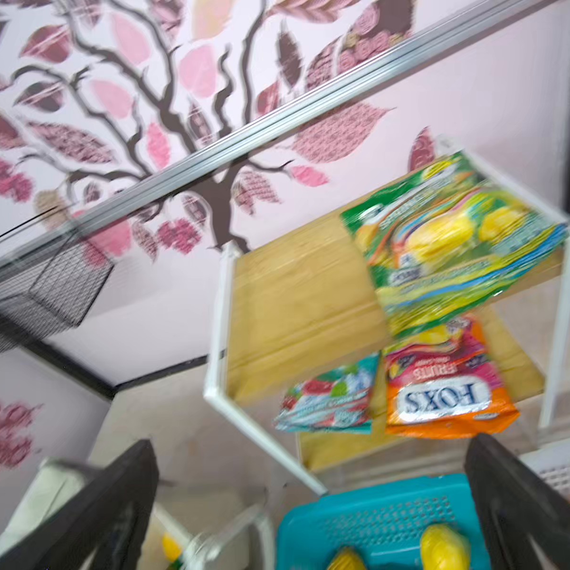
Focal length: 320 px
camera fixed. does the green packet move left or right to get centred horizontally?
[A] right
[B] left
B
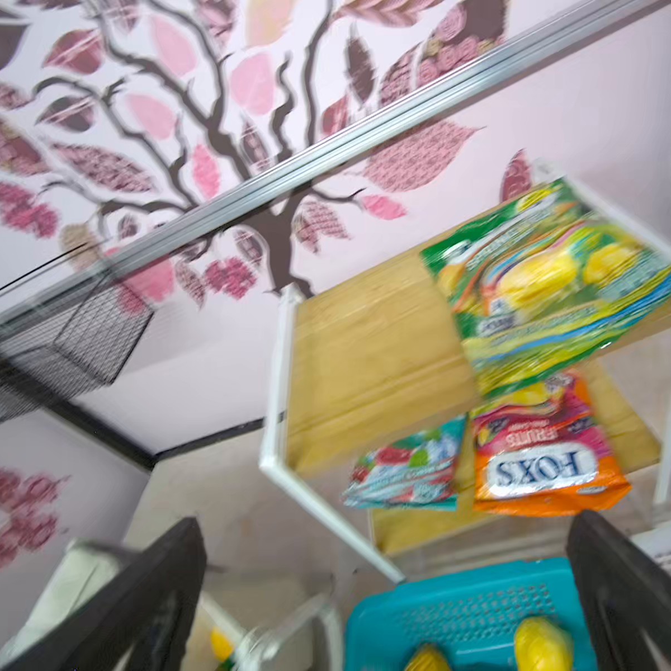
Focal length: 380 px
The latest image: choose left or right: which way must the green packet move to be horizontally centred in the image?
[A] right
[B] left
B
